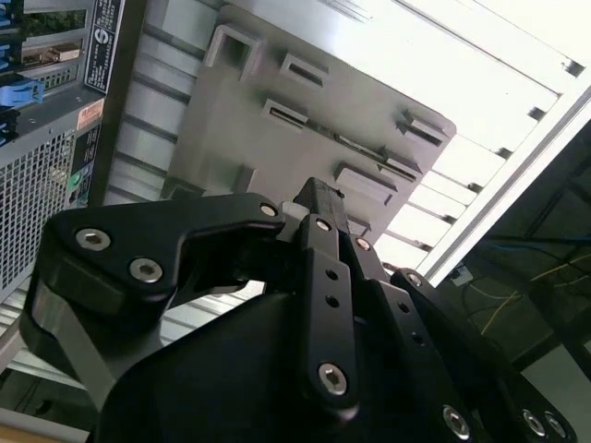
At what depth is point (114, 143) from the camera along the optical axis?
0.322 meters

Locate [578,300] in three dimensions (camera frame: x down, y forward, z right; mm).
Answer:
(325, 1439, 1132)

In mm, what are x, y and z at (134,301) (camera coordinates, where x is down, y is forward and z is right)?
(16, 69, -30)

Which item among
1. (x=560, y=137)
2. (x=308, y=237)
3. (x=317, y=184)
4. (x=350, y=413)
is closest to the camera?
(x=350, y=413)

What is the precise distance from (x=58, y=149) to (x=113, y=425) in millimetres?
264

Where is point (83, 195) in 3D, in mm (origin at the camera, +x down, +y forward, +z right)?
(-22, 338, -196)

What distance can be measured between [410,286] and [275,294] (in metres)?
0.050

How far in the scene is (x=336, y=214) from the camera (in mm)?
144

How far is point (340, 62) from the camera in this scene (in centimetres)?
28.9

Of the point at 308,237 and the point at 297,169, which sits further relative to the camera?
the point at 297,169

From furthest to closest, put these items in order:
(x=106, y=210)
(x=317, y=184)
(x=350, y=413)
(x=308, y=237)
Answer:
(x=317, y=184) > (x=308, y=237) > (x=106, y=210) > (x=350, y=413)

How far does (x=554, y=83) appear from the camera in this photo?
29.7 cm

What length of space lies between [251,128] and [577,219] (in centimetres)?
132.7

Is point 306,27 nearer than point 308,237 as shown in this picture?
No

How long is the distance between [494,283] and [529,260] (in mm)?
170

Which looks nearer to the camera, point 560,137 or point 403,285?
point 403,285

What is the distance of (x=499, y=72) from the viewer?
29.4cm

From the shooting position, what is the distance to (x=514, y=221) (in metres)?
1.222

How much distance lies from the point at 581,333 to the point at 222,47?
1.358 metres

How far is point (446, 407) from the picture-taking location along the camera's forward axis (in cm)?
6.8

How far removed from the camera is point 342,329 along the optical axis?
0.077 metres

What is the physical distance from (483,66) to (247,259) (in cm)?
28.0

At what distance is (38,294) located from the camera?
0.253ft
